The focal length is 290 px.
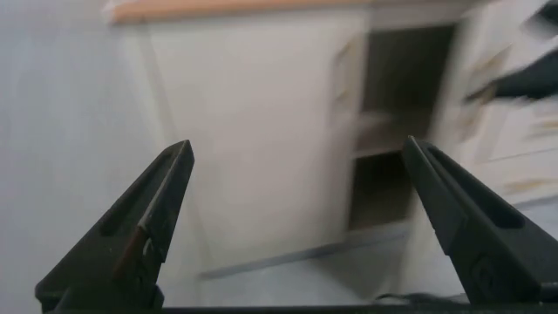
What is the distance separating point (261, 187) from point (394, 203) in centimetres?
42.2

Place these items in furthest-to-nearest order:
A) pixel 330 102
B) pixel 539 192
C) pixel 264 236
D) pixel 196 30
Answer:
pixel 539 192 → pixel 264 236 → pixel 330 102 → pixel 196 30

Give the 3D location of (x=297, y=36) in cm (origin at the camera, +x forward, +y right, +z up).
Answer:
(49.8, 3.6, 21.7)

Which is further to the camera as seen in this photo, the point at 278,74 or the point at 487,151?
the point at 487,151

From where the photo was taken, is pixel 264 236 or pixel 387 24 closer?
pixel 387 24

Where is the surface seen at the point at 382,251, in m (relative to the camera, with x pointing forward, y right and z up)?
(0.958, 0.354, -0.307)

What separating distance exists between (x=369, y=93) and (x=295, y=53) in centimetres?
19.5

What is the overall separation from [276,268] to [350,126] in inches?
20.78

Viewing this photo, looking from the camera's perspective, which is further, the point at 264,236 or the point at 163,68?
the point at 264,236

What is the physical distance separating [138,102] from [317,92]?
1.087ft

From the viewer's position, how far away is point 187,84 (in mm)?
496

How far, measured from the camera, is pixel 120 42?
0.427m

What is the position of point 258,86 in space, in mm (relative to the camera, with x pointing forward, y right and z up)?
(532, -35, 137)

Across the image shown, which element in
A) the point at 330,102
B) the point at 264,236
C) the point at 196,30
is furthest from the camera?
the point at 264,236

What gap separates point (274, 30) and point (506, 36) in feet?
1.740

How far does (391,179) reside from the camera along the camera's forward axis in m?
0.772

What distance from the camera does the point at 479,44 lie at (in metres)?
0.615

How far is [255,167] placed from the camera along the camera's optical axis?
634mm

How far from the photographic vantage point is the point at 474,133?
77.0 cm

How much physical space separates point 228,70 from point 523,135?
0.874 m

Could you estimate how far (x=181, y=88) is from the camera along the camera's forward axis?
49.7cm

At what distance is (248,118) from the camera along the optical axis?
22.16 inches

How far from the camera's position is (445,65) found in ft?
2.038
